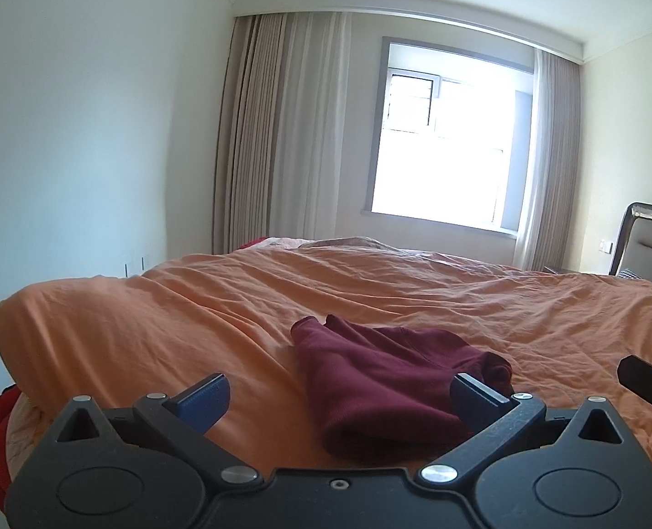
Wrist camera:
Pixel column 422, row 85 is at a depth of 3.18 m.
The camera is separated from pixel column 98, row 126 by 1.45 m.
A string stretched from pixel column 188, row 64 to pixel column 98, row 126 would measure 1.03 m.
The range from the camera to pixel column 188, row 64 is 2.13 m.
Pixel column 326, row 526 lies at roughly 0.04 m from the camera.
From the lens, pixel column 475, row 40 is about 2.46 m away.
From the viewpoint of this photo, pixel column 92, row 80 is 1.29 m away.
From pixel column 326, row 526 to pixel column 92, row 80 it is 2.03 m.
